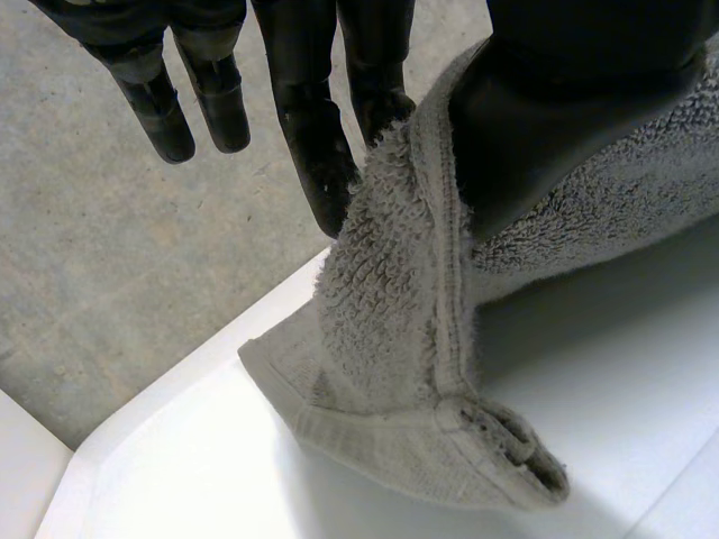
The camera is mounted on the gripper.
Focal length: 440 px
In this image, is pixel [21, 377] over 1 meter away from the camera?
no

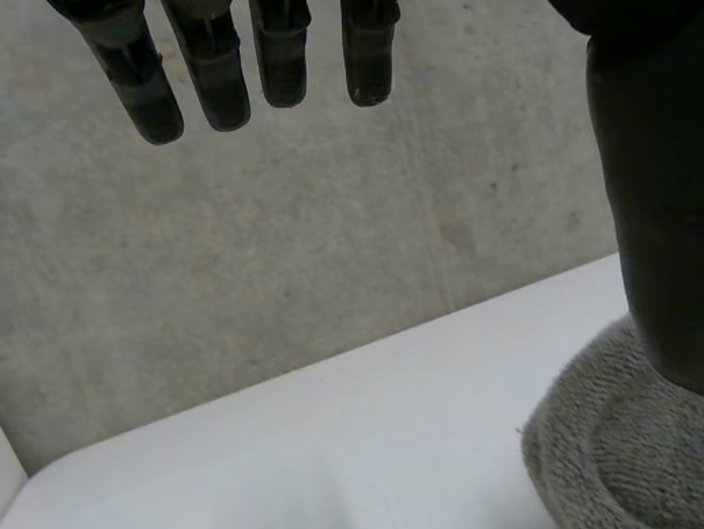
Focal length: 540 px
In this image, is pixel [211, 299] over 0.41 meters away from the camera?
yes

